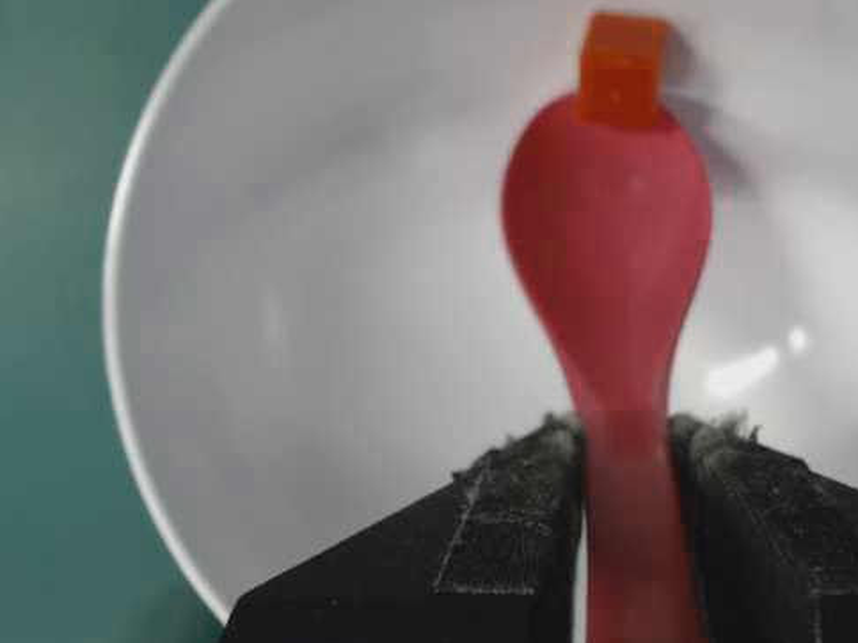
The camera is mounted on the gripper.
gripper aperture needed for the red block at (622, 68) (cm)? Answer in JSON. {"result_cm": 1.4}
